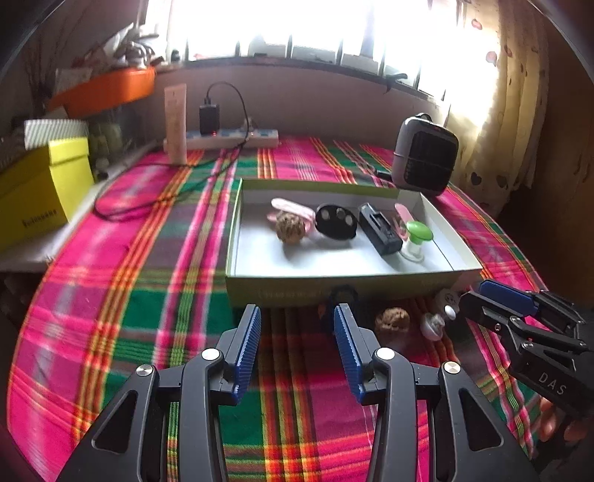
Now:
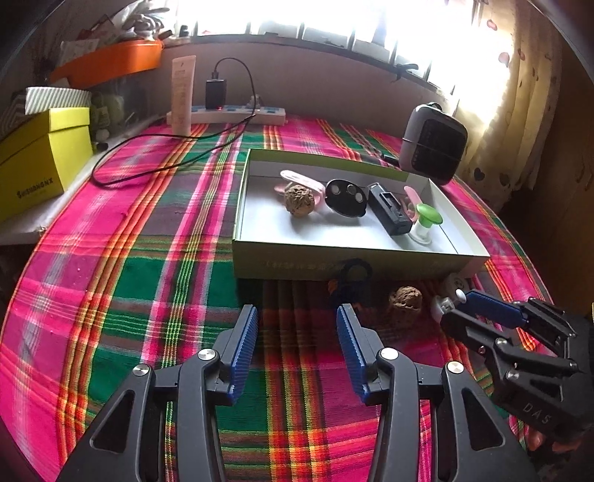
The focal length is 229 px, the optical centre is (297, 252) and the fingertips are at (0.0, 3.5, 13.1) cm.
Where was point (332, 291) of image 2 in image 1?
[322, 315]
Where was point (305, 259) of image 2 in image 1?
[296, 287]
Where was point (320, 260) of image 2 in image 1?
[310, 287]
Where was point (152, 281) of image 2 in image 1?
[155, 312]
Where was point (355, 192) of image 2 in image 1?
[345, 216]
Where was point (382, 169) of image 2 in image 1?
[373, 188]
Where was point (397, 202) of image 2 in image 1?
[387, 221]
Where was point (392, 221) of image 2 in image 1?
[382, 242]
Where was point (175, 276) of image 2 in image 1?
[176, 307]
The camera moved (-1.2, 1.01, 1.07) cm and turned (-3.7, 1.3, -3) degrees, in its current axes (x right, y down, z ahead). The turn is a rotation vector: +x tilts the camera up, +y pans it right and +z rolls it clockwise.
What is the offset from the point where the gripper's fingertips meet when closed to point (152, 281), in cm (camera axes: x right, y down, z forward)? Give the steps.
In image 1: (155, 312)
Lens distortion: too large to triangulate
Depth by eye ≈ 13.9 cm
Right of the camera ≈ -10.3 cm
Down from the camera ≈ 2.1 cm
Offset = (right, down, depth) − fingertips = (-10.3, 2.1, 13.9) − (0.0, 3.5, 13.1) = (-10.3, -1.4, 0.8) cm
Between the fingers? no
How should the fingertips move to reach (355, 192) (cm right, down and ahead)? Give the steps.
In image 1: (345, 216)
Lens distortion: too large to triangulate
Depth by eye ≈ 22.4 cm
Right of the camera ≈ 6.0 cm
Down from the camera ≈ -6.1 cm
Offset = (right, down, depth) − fingertips = (6.0, -6.1, 22.4) − (0.0, 3.5, 13.1) = (6.0, -9.6, 9.3) cm
Between the fingers? no
